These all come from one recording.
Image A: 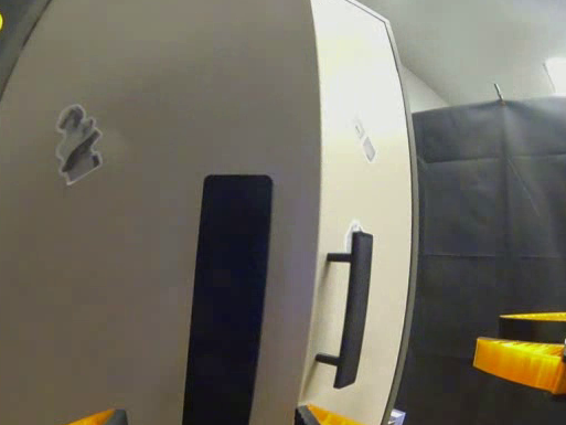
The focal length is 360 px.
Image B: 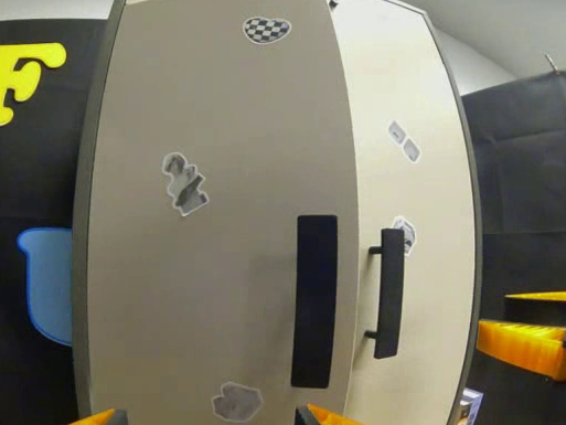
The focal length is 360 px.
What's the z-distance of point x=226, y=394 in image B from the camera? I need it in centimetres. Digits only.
28

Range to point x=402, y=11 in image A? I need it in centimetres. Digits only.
178

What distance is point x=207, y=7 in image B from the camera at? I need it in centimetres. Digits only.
35

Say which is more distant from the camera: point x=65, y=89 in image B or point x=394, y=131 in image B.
point x=65, y=89 in image B

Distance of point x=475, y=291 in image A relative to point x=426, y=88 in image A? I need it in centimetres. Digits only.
192

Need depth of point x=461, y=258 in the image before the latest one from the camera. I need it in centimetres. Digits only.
125

